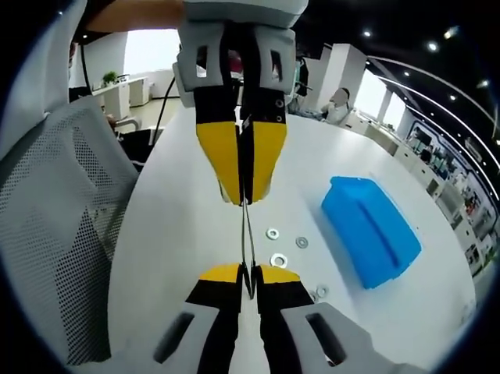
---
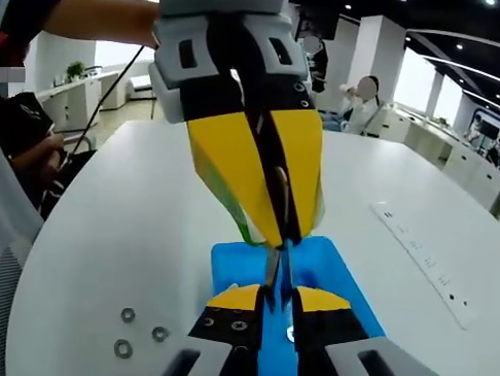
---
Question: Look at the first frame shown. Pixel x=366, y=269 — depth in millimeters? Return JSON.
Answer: {"answer_mm": 149}

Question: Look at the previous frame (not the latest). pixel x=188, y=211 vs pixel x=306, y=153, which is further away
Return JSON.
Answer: {"answer": "pixel x=306, y=153"}

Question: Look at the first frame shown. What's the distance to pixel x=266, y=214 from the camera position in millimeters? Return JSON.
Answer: {"answer_mm": 214}

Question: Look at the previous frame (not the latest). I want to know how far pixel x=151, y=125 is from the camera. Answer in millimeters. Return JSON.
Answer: {"answer_mm": 2024}

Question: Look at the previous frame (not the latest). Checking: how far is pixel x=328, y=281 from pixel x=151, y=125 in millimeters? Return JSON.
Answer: {"answer_mm": 2696}

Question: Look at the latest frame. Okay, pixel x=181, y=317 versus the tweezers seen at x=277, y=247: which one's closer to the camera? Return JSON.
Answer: {"answer": "tweezers seen at x=277, y=247"}

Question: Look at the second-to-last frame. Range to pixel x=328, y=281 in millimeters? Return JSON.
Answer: {"answer_mm": 151}

